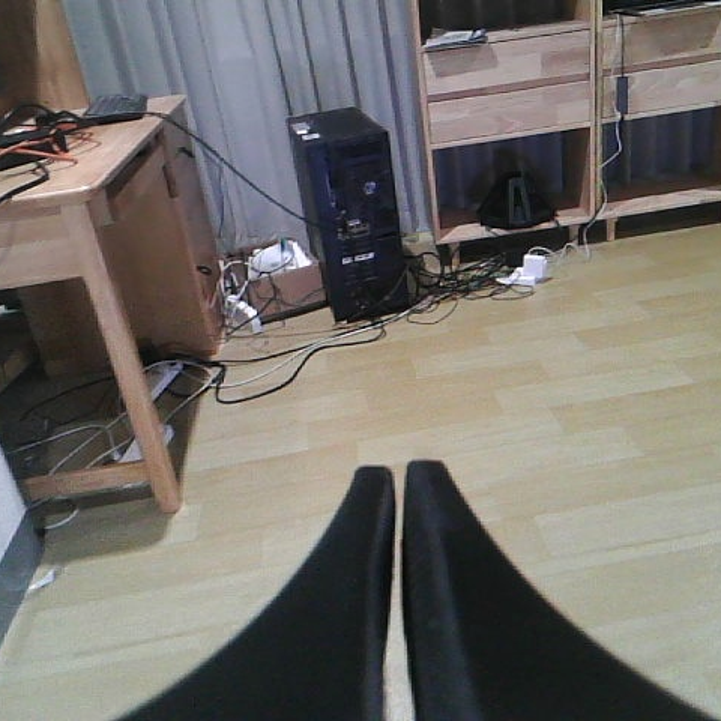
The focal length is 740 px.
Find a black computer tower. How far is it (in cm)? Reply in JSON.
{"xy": [341, 149], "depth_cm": 216.4}
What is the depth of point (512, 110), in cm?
250.2
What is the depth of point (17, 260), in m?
1.235
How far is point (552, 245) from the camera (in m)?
2.800
